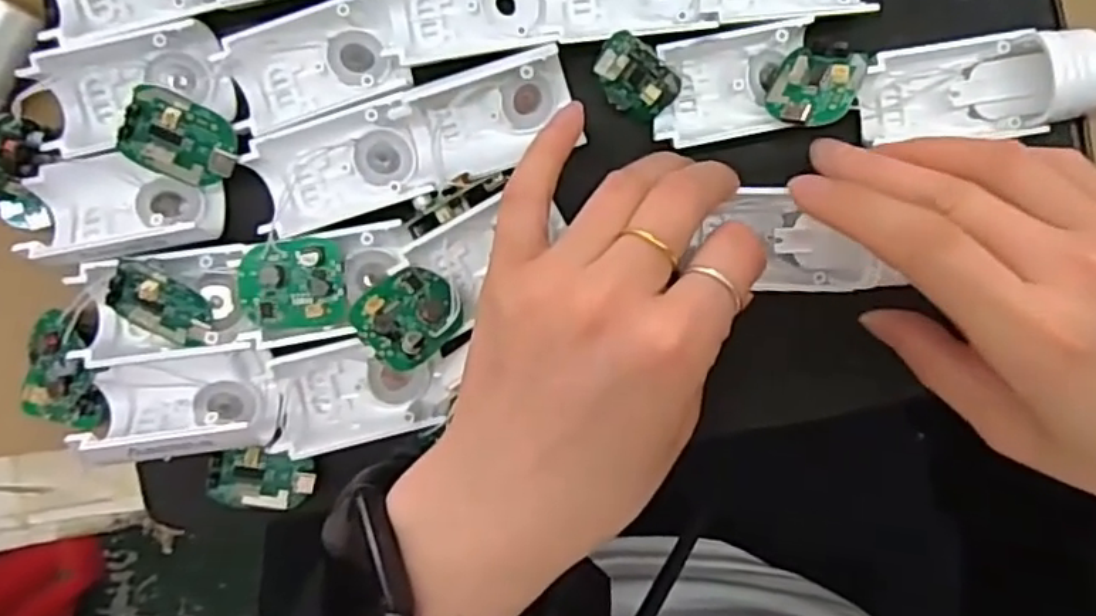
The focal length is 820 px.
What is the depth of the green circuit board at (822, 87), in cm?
27.0
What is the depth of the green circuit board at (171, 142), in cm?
26.4
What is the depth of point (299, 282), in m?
0.265
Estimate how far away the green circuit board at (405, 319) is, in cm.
26.5
